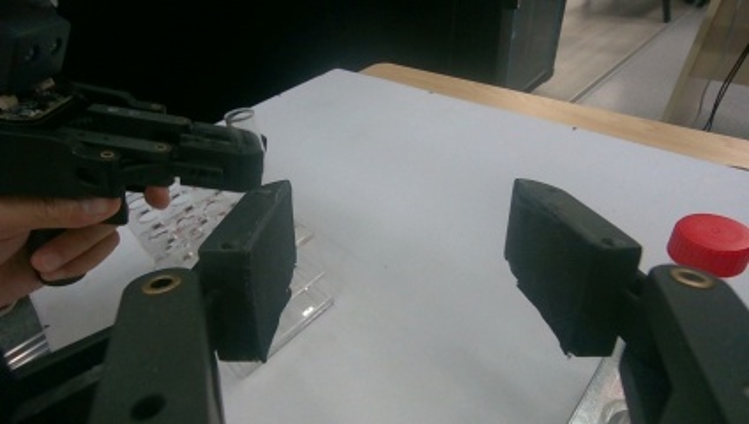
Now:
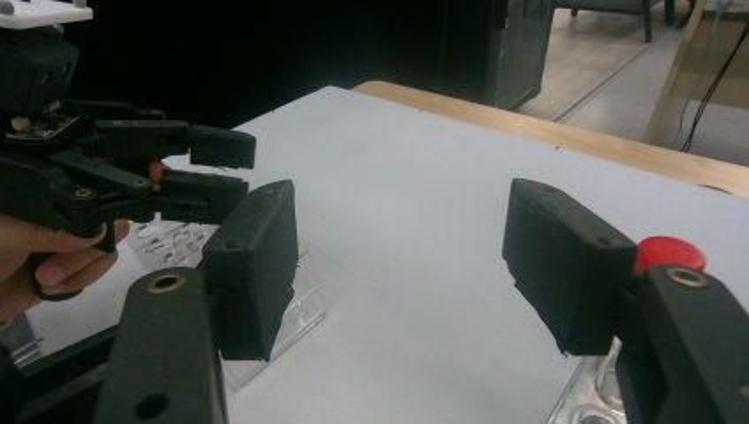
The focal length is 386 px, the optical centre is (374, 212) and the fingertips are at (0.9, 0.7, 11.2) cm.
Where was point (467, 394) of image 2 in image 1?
[482, 385]
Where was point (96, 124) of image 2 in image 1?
[90, 108]
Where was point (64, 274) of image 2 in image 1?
[61, 261]
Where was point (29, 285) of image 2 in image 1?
[29, 268]
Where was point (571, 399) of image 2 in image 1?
[597, 391]
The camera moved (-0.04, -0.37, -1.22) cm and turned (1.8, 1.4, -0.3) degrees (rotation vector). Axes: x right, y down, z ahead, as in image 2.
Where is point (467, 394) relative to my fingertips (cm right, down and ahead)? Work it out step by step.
Same point in image 1: (482, 385)
Lens distortion: small
Without the rotation = (482, 385) rotated by (-1.8, -1.4, 0.3) degrees = (472, 399)
Parallax in x = 472 - 467 = 5 px, too small to triangulate
Depth ≈ 23.6 cm
Right of the camera ≈ 5.7 cm
Down from the camera ≈ 11.3 cm
From the fingertips = (right, down, depth) - fingertips = (5.7, 11.3, 23.6) - (0.9, 0.7, 11.2) = (4.8, 10.6, 12.4) cm
Between the fingers? no
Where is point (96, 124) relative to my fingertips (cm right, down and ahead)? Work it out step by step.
Same point in image 1: (90, 108)
Lens distortion: small
Without the rotation = (90, 108) rotated by (-1.8, -1.4, 0.3) degrees = (78, 118)
Parallax in x = 78 - 96 = -18 px
Pixels from centre = 78 - 374 = -296 px
Depth = (focal length × move right - pixels from centre × move ahead) / parallax = (386 × (-0.04) - (-296) × (-1.22)) / (-18) = (-15.44 - 361.12) / (-18) = -376.56 / (-18) = 20.9 cm
Right of the camera ≈ -15.2 cm
Down from the camera ≈ -4.8 cm
From the fingertips = (right, down, depth) - fingertips = (-15.2, -4.8, 20.9) - (0.9, 0.7, 11.2) = (-16.1, -5.5, 9.7) cm
Between the fingers? no
